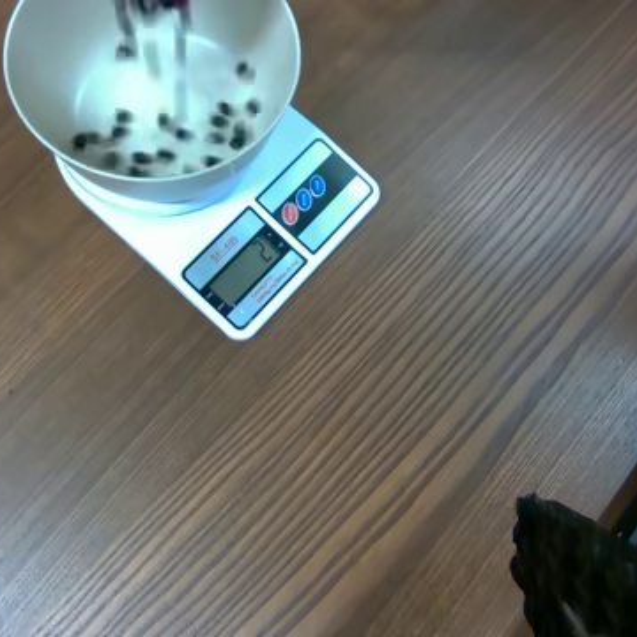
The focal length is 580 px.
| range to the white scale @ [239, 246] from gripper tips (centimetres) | 29.8 |
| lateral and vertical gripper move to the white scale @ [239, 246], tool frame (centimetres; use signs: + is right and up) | -1.3, -5.2 |
